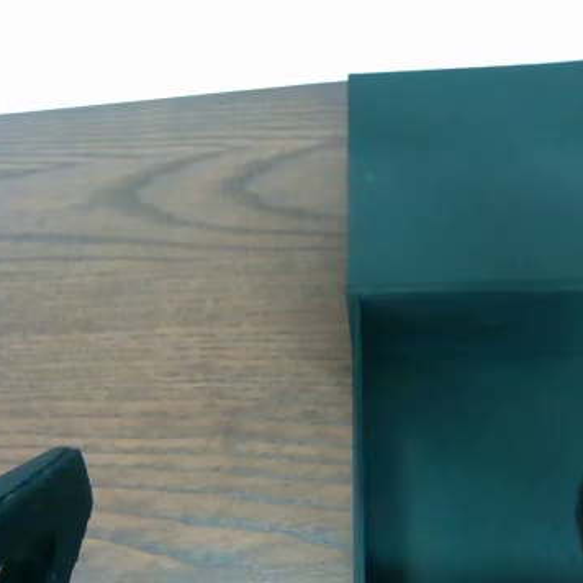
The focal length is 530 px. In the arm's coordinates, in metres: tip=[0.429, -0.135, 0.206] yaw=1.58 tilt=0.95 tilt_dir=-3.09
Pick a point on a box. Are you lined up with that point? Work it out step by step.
Box: pixel (565, 334)
Where the gripper would land, going straight down: (348, 539)
Error right in the picture ≈ 0.123 m
Error up in the picture ≈ 0.104 m
Picture right, in the arm's axes = (cos(yaw), sin(yaw)) = (cos(1.58), sin(1.58)) = (-0.009, 1.000)
Picture up, in the arm's axes = (-sin(yaw), cos(yaw)) = (-1.000, -0.009)
Move = error right × picture right + error up × picture up = 0.123 × (-0.009, 1.000) + 0.104 × (-1.000, -0.009) = (-0.105, 0.122) m
Target = tip + move = (0.429, -0.135) + (-0.105, 0.122) = (0.324, -0.013) m
Length of the move = √((-0.105)² + 0.122²) = 0.161 m
Lined up (within 0.02 m)? 0.161 ≥ 0.02, so no
